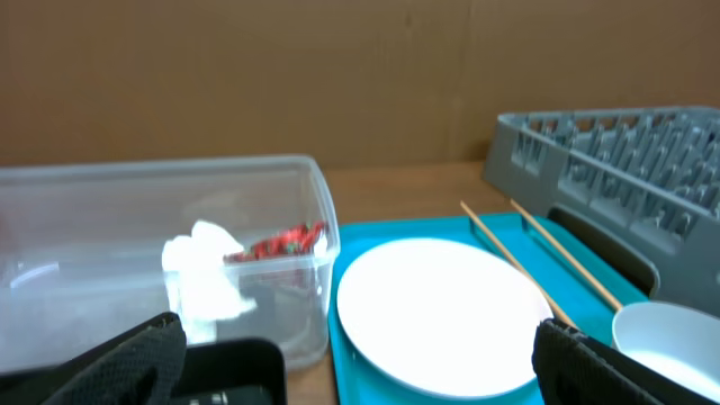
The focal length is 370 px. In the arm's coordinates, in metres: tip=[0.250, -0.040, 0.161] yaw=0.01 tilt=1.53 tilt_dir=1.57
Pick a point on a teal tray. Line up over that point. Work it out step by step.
Teal tray: at (366, 387)
Spot straight below the gripper: below the image
Offset right in the image ≈ 0.014 m
Offset up in the image ≈ 0.104 m
Image right, in the arm's axes = (cos(yaw), sin(yaw)) = (cos(0.01), sin(0.01)) = (1.000, 0.010)
Image up, in the arm's axes = (-sin(yaw), cos(yaw)) = (-0.010, 1.000)
Move = offset right * image right + offset up * image up = 0.014 * (1.000, 0.010) + 0.104 * (-0.010, 1.000) = (0.013, 0.104) m
Target = tip + move = (0.250, -0.040) + (0.013, 0.104) = (0.263, 0.064) m
Distance to move = sqrt(0.013^2 + 0.104^2) = 0.105 m
Lined up already (within 0.02 m)? 0.105 >= 0.02, so no
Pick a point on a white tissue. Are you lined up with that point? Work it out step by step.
White tissue: at (206, 299)
Spot straight below the gripper: below the image
Offset right in the image ≈ -0.095 m
Offset up in the image ≈ 0.112 m
Image right, in the arm's axes = (cos(yaw), sin(yaw)) = (cos(0.01), sin(0.01)) = (1.000, 0.010)
Image up, in the arm's axes = (-sin(yaw), cos(yaw)) = (-0.010, 1.000)
Move = offset right * image right + offset up * image up = -0.095 * (1.000, 0.010) + 0.112 * (-0.010, 1.000) = (-0.096, 0.111) m
Target = tip + move = (0.250, -0.040) + (-0.096, 0.111) = (0.154, 0.071) m
Distance to move = sqrt((-0.096)^2 + 0.111^2) = 0.147 m
Lined up (within 0.02 m)? 0.147 >= 0.02, so no
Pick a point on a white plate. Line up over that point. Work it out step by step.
White plate: at (441, 308)
Spot straight below the gripper: below the image
Offset right in the image ≈ 0.085 m
Offset up in the image ≈ 0.182 m
Image right, in the arm's axes = (cos(yaw), sin(yaw)) = (cos(0.01), sin(0.01)) = (1.000, 0.010)
Image up, in the arm's axes = (-sin(yaw), cos(yaw)) = (-0.010, 1.000)
Move = offset right * image right + offset up * image up = 0.085 * (1.000, 0.010) + 0.182 * (-0.010, 1.000) = (0.083, 0.183) m
Target = tip + move = (0.250, -0.040) + (0.083, 0.183) = (0.333, 0.143) m
Distance to move = sqrt(0.083^2 + 0.183^2) = 0.201 m
Lined up already (within 0.02 m)? 0.201 >= 0.02, so no
